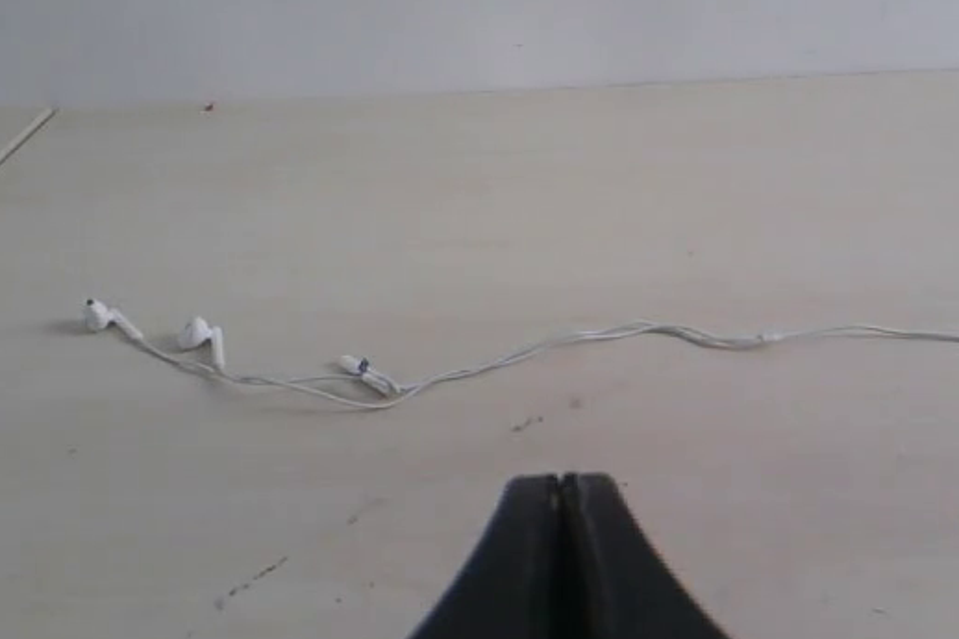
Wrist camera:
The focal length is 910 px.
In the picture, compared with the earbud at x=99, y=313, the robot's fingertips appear lower.
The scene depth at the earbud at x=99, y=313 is 0.468 m.
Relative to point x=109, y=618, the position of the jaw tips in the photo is higher.
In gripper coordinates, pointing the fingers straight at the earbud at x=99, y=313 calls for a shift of 0.232 m to the left and 0.099 m down.
